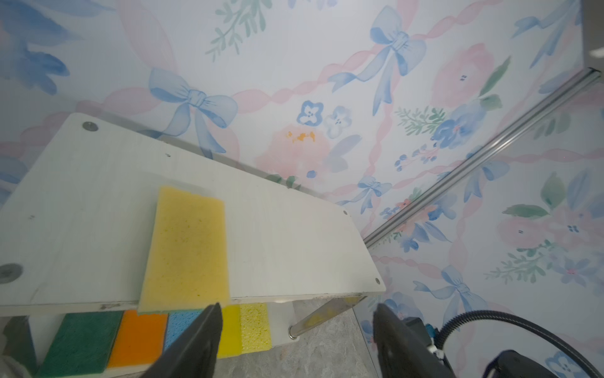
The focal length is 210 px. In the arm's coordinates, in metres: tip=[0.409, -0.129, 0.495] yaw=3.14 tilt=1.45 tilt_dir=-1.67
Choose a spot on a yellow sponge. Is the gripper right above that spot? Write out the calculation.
Yellow sponge: pixel (188, 248)
Where the gripper would land: below the picture
Error right in the picture ≈ -0.044 m
Error up in the picture ≈ 0.095 m
Picture right, in the arm's axes = (cos(yaw), sin(yaw)) = (cos(3.14), sin(3.14)) = (-1.000, 0.002)
Picture up, in the arm's axes = (-sin(yaw), cos(yaw)) = (-0.002, -1.000)
Move = error right · picture right + error up · picture up = -0.044 · (-1.000, 0.002) + 0.095 · (-0.002, -1.000) = (0.044, -0.095) m
Target = tip + move = (0.409, -0.129) + (0.044, -0.095) = (0.453, -0.224) m
Length of the move = √(0.044² + (-0.095)²) = 0.105 m
Lined up (within 0.02 m)? 0.105 ≥ 0.02, so no
